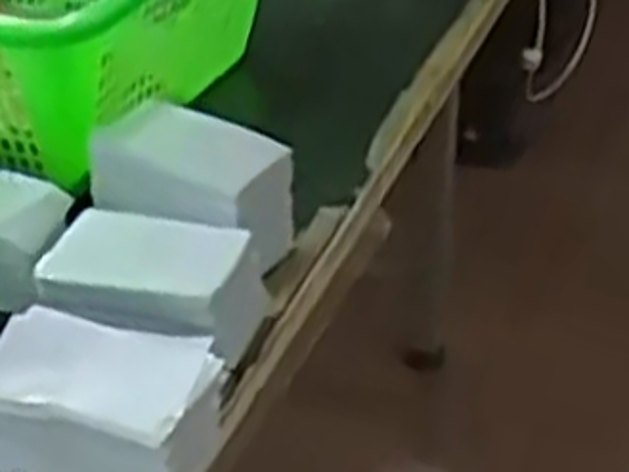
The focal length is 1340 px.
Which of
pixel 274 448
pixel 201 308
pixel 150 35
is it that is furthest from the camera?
pixel 274 448

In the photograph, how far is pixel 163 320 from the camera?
0.584 m

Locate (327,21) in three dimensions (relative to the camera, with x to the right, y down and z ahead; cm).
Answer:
(0.9, -15.4, 97.2)

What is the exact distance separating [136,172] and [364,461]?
80.8cm

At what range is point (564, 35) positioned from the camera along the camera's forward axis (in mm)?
1074

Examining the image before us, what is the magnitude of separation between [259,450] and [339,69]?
54.4cm

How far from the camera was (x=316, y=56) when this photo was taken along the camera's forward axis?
995 millimetres

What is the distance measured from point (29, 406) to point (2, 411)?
0.62 inches

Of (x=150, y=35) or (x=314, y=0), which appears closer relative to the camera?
(x=150, y=35)

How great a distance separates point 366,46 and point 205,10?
156 millimetres

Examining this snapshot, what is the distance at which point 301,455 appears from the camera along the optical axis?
1400 millimetres

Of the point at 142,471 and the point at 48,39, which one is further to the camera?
the point at 48,39

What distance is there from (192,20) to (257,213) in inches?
10.18

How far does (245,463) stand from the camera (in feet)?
4.613

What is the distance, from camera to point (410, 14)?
96.7 centimetres

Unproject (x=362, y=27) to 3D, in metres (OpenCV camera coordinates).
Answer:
(0.034, -0.148, 0.962)

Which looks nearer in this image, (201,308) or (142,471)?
(142,471)

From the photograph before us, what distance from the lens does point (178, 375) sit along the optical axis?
518mm

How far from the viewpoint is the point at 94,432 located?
0.503 m

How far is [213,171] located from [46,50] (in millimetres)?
103

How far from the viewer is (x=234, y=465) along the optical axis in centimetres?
139.8

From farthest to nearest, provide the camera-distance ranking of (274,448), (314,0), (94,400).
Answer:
(274,448)
(314,0)
(94,400)

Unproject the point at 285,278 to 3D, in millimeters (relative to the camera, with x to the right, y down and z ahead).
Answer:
(-14, 21, 673)
